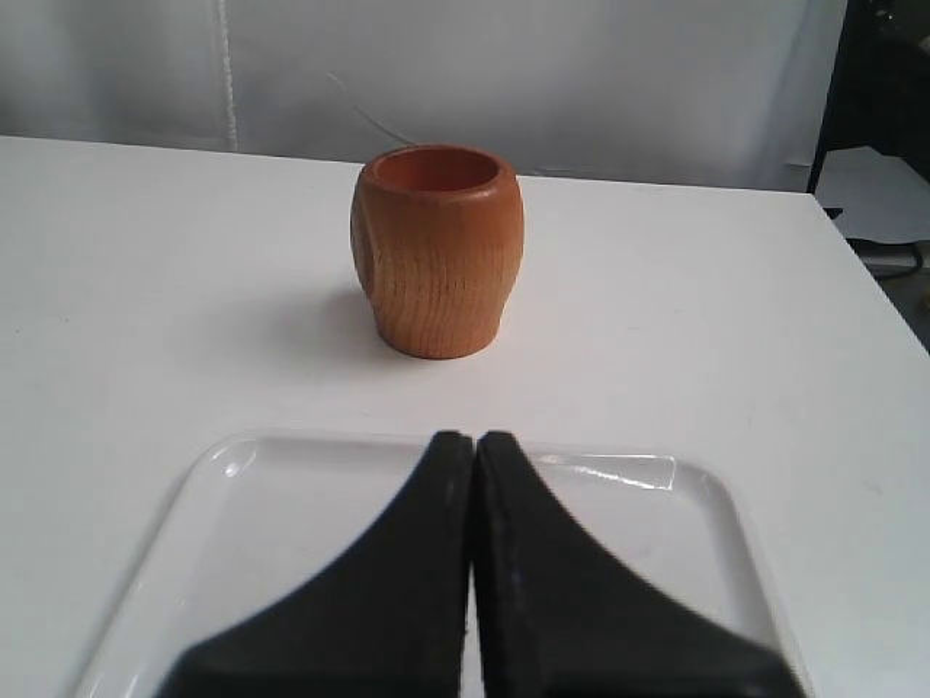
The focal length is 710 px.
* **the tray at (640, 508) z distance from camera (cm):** 35
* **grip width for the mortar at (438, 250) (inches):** 4
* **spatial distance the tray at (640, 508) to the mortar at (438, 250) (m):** 0.17
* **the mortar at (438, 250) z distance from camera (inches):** 15
